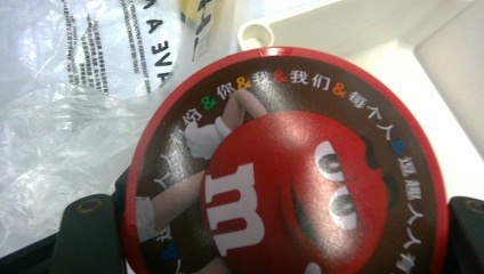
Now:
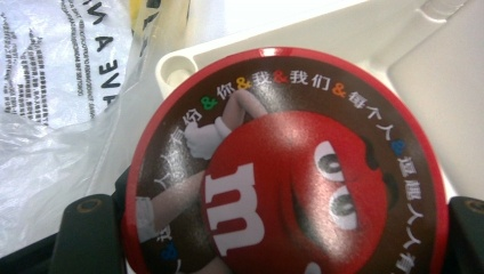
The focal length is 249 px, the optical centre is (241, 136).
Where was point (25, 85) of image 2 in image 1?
[86, 63]
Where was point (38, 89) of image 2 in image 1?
[97, 67]
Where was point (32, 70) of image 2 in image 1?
[91, 50]
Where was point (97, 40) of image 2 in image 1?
[148, 23]
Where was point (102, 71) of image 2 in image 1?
[154, 51]
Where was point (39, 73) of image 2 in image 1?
[97, 53]
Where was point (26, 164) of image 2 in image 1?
[103, 130]
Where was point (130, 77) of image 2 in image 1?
[181, 55]
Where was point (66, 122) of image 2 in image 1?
[126, 96]
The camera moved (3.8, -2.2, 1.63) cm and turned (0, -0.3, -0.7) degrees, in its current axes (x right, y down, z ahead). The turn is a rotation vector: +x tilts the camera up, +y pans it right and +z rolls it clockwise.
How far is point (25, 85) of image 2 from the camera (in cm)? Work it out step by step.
In image 1: (86, 63)
Lens distortion: small
Corrected for the turn = (86, 63) rotated by (0, 0.3, 0.7) degrees = (89, 61)
Parallax in x = 89 - 25 = 64 px
Pixels from centre = 89 - 241 = -152 px
Depth = (focal length * move right - pixels from centre * move ahead) / parallax = (249 * 3.8 - (-152) * 1.63) / 64 = (946.2 - (-247.76)) / 64 = 1193.96 / 64 = 18.7 cm
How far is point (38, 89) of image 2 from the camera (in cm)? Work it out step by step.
In image 1: (97, 67)
Lens distortion: small
Corrected for the turn = (97, 67) rotated by (0, 0.3, 0.7) degrees = (100, 65)
Parallax in x = 100 - 38 = 62 px
Pixels from centre = 100 - 241 = -141 px
Depth = (focal length * move right - pixels from centre * move ahead) / parallax = (249 * 3.8 - (-141) * 1.63) / 62 = (946.2 - (-229.83)) / 62 = 1176.03 / 62 = 19.0 cm
